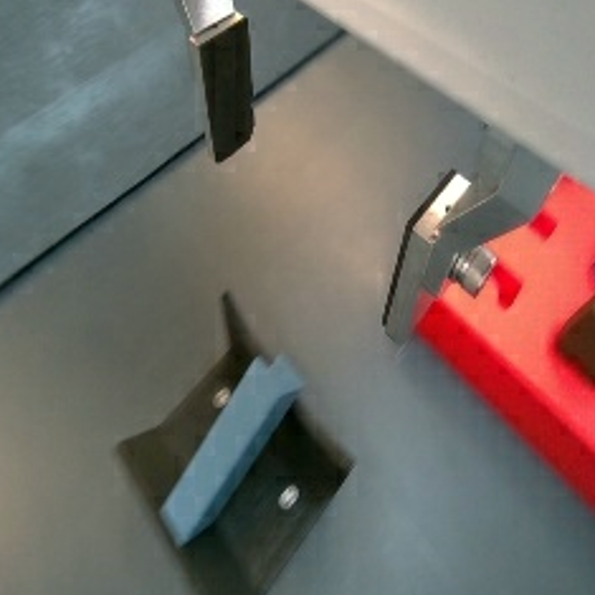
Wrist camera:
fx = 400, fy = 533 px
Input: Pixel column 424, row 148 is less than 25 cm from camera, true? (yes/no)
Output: no
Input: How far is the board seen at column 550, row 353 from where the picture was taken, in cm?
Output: Relative to the camera, the board seen at column 550, row 353 sits at a depth of 30 cm.
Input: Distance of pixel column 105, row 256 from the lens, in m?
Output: Pixel column 105, row 256 is at a depth of 0.36 m.
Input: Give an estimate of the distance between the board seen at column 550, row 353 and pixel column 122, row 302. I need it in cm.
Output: distance from the board seen at column 550, row 353 to pixel column 122, row 302 is roughly 35 cm
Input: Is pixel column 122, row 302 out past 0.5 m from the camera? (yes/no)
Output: no
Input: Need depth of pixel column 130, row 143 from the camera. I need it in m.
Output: The depth of pixel column 130, row 143 is 0.38 m.
